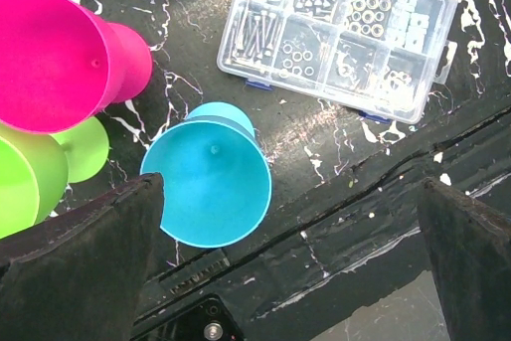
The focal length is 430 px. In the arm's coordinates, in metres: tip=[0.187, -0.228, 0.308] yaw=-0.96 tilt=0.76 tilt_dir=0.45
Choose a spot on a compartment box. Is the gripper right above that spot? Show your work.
Compartment box: at (338, 21)
Where the gripper would land: (249, 113)
Error right in the image ~ 0.081 m
Error up in the image ~ 0.087 m
Image right, in the arm's axes = (cos(yaw), sin(yaw)) = (cos(-0.96), sin(-0.96)) = (0.574, -0.819)
Image up, in the arm's axes = (-sin(yaw), cos(yaw)) = (0.819, 0.574)
Move = error right * image right + error up * image up = 0.081 * (0.574, -0.819) + 0.087 * (0.819, 0.574) = (0.118, -0.016) m
Goal = tip + move = (0.187, -0.228) + (0.118, -0.016) = (0.305, -0.244) m
Length of the move = sqrt(0.118**2 + (-0.016)**2) = 0.119 m
Lined up (within 0.02 m)? 0.119 >= 0.02, so no
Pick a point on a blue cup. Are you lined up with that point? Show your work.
Blue cup: at (210, 174)
Where the gripper would land: (249, 113)
Error right in the image ~ -0.037 m
Error up in the image ~ -0.040 m
Image right, in the arm's axes = (cos(yaw), sin(yaw)) = (cos(-0.96), sin(-0.96)) = (0.574, -0.819)
Image up, in the arm's axes = (-sin(yaw), cos(yaw)) = (0.819, 0.574)
Move = error right * image right + error up * image up = -0.037 * (0.574, -0.819) + (-0.040) * (0.819, 0.574) = (-0.054, 0.007) m
Goal = tip + move = (0.187, -0.228) + (-0.054, 0.007) = (0.133, -0.221) m
Length of the move = sqrt((-0.054)**2 + 0.007**2) = 0.054 m
Lined up (within 0.02 m)? 0.054 >= 0.02, so no
